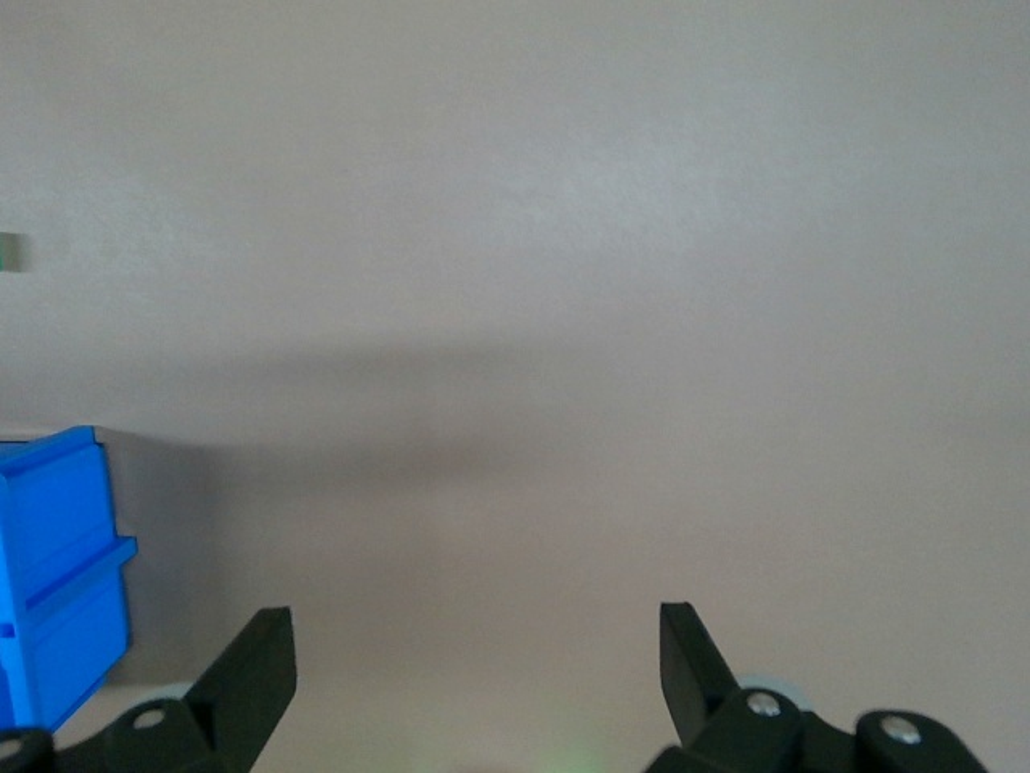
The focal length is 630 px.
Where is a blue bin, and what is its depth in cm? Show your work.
Pixel: (61, 551)
Opposite edges: (68, 430), (68, 717)
Span in the image = 717 - 430 = 287 px
Physical span ≈ 25.6 cm
Depth = focal length · physical span / span in the image = 630 · 25.6 / 287 = 56.2 cm
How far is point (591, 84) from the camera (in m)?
0.528
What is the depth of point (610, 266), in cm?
55.9
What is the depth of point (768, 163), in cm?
53.7
